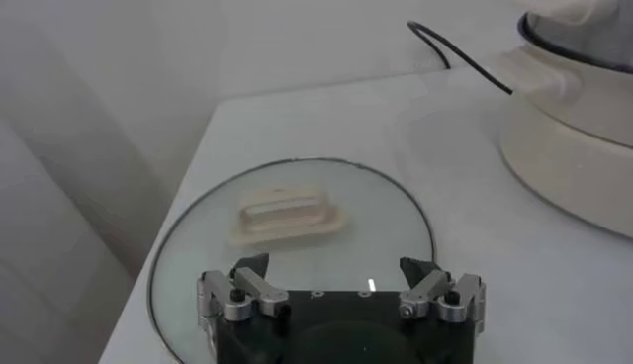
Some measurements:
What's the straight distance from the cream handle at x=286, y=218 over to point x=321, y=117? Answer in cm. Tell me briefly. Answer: Looks like 25.9 cm.
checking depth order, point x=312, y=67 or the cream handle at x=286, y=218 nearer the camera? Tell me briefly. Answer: Should be the cream handle at x=286, y=218.
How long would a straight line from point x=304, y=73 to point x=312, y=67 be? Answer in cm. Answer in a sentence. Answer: They're about 1.7 cm apart.
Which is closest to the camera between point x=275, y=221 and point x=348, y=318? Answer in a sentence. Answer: That's point x=348, y=318.
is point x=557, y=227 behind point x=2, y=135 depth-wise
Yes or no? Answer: no
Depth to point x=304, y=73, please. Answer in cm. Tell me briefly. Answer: Depth: 59.3 cm.
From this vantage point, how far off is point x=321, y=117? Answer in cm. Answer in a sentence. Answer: It's 51.7 cm away.
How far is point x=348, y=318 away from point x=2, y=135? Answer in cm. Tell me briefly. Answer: Best guess: 57.8 cm.
